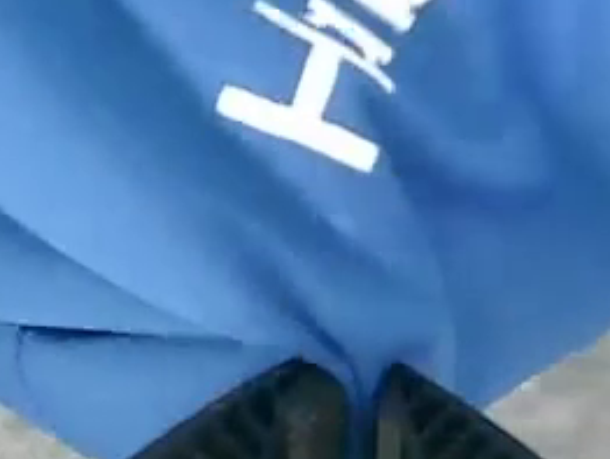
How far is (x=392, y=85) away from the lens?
0.151m

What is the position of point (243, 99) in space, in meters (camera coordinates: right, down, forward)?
(-0.009, -0.018, 0.148)

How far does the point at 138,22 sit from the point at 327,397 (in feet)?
0.195

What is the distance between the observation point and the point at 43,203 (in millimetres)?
149

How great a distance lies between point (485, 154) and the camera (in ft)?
0.506

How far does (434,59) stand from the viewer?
0.498 feet

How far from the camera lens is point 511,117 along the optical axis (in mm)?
154

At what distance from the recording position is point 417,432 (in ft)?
0.393

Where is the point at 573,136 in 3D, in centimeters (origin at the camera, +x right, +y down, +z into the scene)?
(4.1, -1.4, 15.6)

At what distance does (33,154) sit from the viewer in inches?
5.79

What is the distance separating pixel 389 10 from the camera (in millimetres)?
151

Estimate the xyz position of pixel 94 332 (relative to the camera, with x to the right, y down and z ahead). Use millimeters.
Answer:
(-31, 15, 161)

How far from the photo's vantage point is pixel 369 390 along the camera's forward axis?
0.142 metres

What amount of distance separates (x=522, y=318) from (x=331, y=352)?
0.111ft
